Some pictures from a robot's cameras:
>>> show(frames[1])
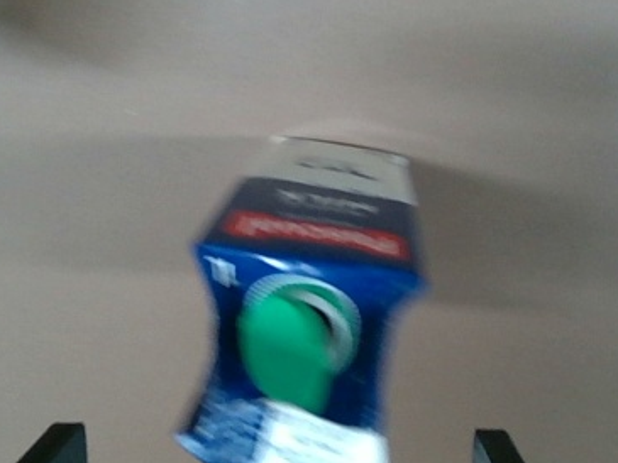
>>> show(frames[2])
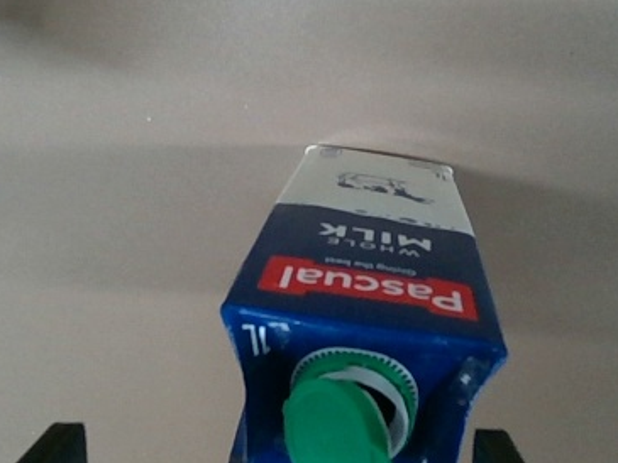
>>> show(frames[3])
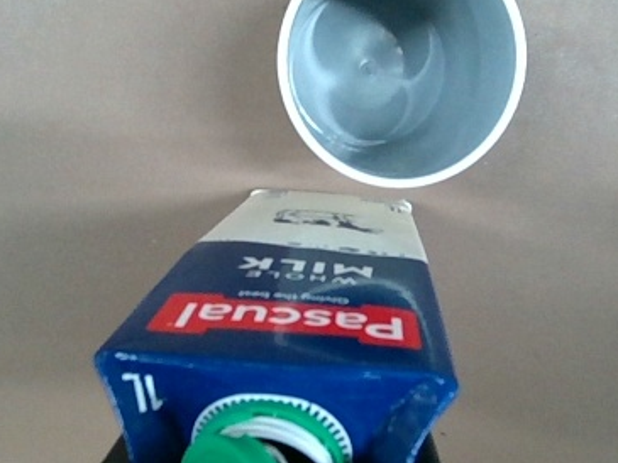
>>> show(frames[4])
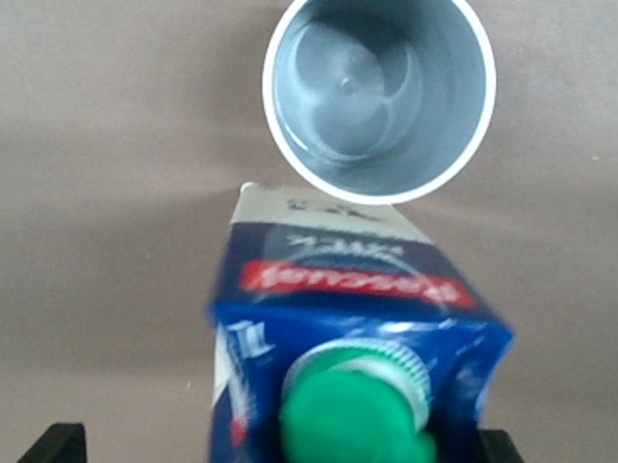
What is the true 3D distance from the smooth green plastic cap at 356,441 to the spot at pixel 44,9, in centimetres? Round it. 26
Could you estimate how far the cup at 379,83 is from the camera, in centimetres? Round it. 32
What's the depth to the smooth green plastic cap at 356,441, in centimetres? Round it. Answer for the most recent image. 14
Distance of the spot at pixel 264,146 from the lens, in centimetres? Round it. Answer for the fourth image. 32
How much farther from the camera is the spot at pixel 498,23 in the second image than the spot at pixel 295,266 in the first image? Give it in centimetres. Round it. 11
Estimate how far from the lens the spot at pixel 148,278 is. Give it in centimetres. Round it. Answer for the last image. 33
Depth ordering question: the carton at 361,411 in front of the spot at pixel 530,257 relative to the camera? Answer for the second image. yes
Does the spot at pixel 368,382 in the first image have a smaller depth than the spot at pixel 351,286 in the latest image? no
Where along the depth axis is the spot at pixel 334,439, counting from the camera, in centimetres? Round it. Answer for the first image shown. 20
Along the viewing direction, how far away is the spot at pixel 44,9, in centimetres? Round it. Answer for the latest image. 30
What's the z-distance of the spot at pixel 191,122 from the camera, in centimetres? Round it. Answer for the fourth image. 32
